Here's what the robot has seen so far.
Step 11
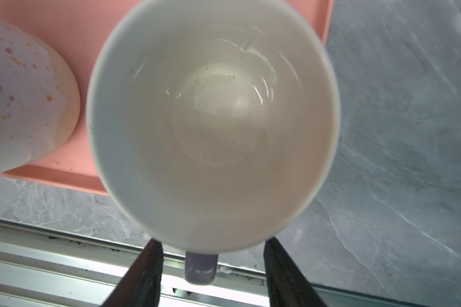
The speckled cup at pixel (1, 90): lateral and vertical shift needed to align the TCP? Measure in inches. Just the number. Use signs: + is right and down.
(-3.8, -2.5)

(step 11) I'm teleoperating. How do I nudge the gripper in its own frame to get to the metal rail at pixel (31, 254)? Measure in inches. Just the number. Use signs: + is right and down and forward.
(-6.5, 3.3, 2.1)

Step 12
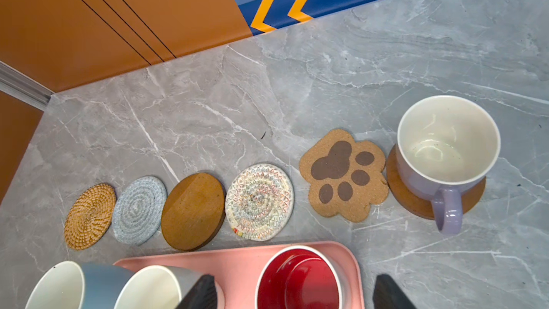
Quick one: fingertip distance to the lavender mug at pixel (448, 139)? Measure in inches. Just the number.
11.2

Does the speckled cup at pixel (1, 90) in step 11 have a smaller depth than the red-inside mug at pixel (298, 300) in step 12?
Yep.

